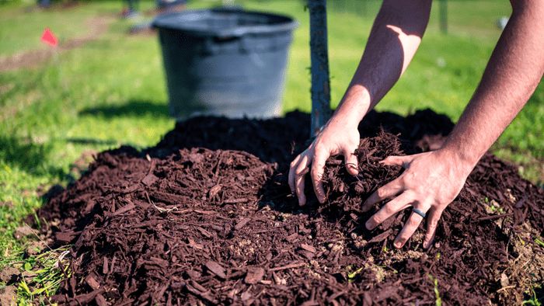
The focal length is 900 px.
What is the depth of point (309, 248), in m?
1.486
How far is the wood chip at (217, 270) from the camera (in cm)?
144.4
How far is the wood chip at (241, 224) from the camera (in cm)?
152.7
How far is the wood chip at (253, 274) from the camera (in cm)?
143.8
